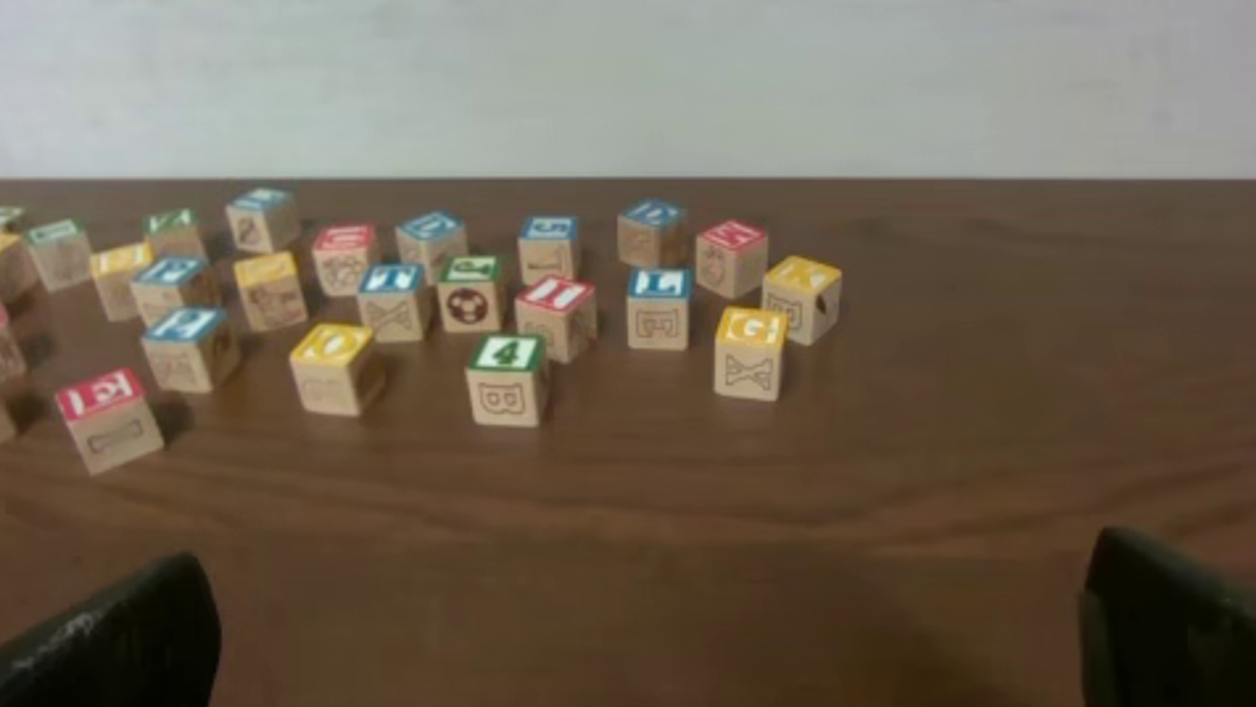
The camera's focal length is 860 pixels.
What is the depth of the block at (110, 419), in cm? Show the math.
True span ≈ 3.7 cm
Opposite edges: (94, 379), (126, 460)
Span in pixels = √((126 − 94)² + (460 − 379)²) = 87 px
Depth = focal length × true span ÷ span in pixels = 860 × 3.7 ÷ 87 = 36.6 cm
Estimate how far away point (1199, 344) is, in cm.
42.1
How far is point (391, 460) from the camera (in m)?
0.37
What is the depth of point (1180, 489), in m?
0.34
